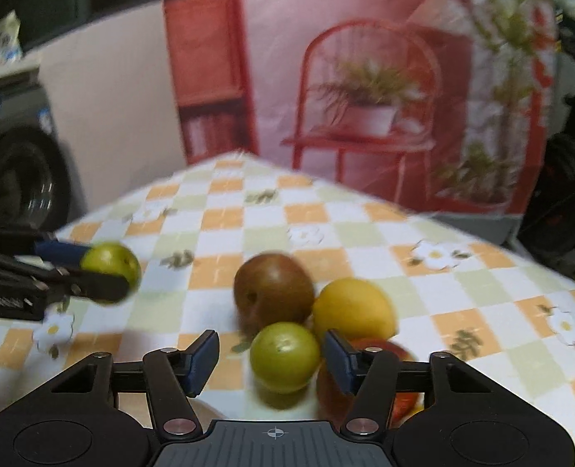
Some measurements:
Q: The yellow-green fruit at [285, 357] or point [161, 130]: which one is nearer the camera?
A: The yellow-green fruit at [285, 357] is the nearer one.
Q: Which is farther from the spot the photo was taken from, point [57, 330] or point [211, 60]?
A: Point [211, 60], it's more distant.
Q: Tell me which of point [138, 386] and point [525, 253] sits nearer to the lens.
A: Point [138, 386] is nearer the lens.
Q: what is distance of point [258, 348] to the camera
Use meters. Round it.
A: Point [258, 348] sits about 0.19 metres away.
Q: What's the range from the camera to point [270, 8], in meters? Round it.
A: Estimated at 0.63 metres.
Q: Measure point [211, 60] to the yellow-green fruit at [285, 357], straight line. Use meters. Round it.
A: Around 0.76 metres.
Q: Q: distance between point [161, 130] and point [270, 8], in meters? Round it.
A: roughly 0.65 metres
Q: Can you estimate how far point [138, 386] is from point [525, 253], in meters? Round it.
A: Best guess: 1.37 metres.
